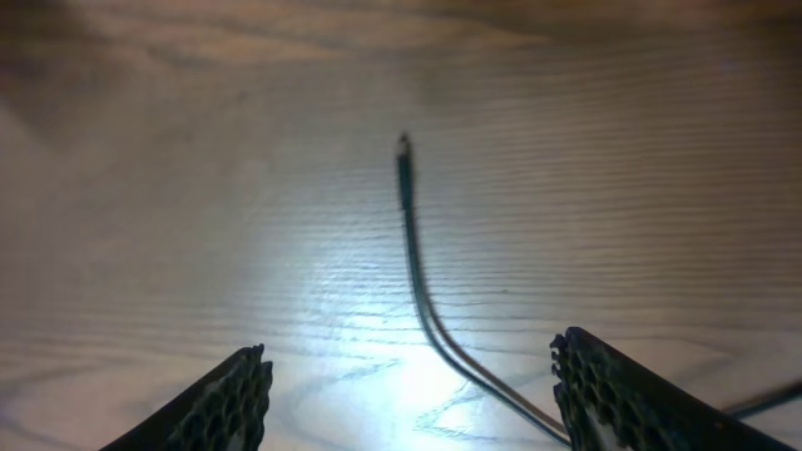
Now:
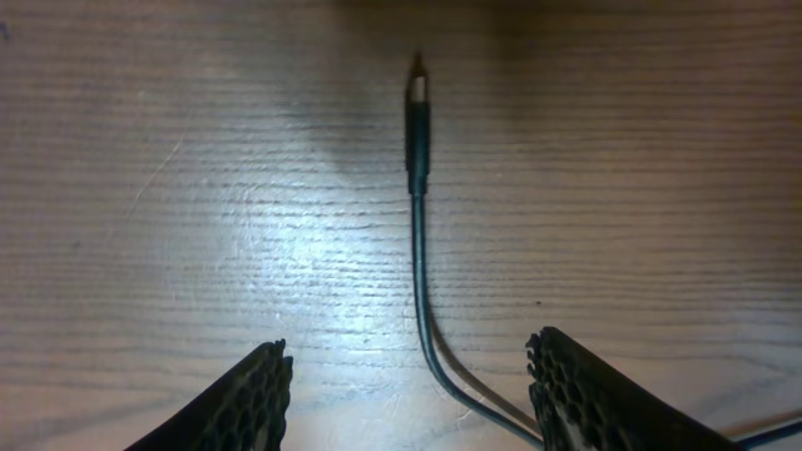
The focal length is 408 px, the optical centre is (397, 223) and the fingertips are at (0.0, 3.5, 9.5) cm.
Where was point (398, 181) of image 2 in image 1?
[397, 205]
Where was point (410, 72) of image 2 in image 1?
[399, 139]
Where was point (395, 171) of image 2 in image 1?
[396, 199]
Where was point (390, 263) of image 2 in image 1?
[397, 262]
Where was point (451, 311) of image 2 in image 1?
[442, 298]
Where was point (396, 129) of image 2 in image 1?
[394, 174]
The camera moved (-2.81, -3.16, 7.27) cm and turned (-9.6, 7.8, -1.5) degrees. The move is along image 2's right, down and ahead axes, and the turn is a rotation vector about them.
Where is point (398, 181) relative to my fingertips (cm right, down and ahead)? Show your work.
In image 1: (397, 205)
Lens distortion: small
With the camera's turn undone = (397, 205) rotated by (9.6, -7.8, 1.5) degrees = (342, 134)
Disparity in x = 342 - 398 = -56 px
Pixels from centre = 342 - 397 = -55 px
Depth = (focal length * move right - pixels from centre * move ahead) / disparity = (408 * (-2.81) - (-55) * 7.27) / (-56) = (-1146.48 - (-399.85)) / (-56) = -746.63 / (-56) = 13.3 cm
Right of the camera = (x - centre x) * depth / focal length = (398 - 397) * 13.3 / 408 = 0.0 cm
Down from the camera = (y - centre y) * depth / focal length = (181 - 223) * 13.3 / 408 = -1.4 cm
Offset = (right, down, depth) - fingertips = (0.0, -1.4, 13.3) - (0.0, 3.5, 9.5) = (0.0, -4.9, 3.8) cm
Between the fingers? no
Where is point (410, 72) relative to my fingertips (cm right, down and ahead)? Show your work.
In image 1: (399, 139)
Lens distortion: small
With the camera's turn undone = (399, 139) rotated by (9.6, -7.8, 1.5) degrees = (345, 63)
Disparity in x = 345 - 410 = -65 px
Pixels from centre = 345 - 397 = -52 px
Depth = (focal length * move right - pixels from centre * move ahead) / disparity = (408 * (-2.81) - (-52) * 7.27) / (-65) = (-1146.48 - (-378.04)) / (-65) = -768.44 / (-65) = 11.8 cm
Right of the camera = (x - centre x) * depth / focal length = (410 - 397) * 11.8 / 408 = 0.4 cm
Down from the camera = (y - centre y) * depth / focal length = (72 - 223) * 11.8 / 408 = -4.4 cm
Offset = (right, down, depth) - fingertips = (0.4, -4.4, 11.8) - (0.0, 3.5, 9.5) = (0.4, -7.9, 2.3) cm
Between the fingers? no
